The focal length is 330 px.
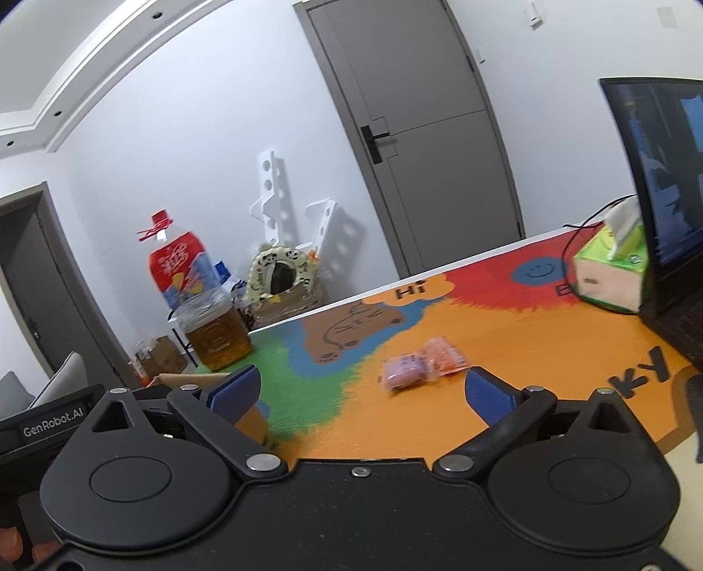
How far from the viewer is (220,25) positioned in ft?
4.735

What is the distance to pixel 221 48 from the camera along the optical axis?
1.515 meters

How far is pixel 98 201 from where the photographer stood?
192.0cm

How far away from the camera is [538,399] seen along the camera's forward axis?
0.265 feet

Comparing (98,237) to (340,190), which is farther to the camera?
(98,237)

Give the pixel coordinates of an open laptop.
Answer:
[659,185]

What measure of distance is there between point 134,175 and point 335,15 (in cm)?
173.2

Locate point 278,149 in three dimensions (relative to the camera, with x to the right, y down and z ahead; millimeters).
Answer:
(-488, -839, 1787)

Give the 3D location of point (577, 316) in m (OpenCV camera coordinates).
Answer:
(0.255, 0.032, 0.326)

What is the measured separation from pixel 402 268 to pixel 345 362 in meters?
1.665

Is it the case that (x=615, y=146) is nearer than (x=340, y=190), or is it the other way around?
(x=615, y=146)

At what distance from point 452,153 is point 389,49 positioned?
0.731 m

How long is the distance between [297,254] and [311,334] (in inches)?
47.99

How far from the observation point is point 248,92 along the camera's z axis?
1.645 metres

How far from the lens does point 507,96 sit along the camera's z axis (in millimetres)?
1358

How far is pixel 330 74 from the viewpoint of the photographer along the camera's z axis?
1596mm

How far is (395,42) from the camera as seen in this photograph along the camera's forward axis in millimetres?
1499

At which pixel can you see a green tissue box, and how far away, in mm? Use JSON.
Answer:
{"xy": [610, 272], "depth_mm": 289}

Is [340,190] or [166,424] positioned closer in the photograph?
[166,424]

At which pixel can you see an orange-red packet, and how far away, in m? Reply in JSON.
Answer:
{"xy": [444, 356], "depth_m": 0.339}
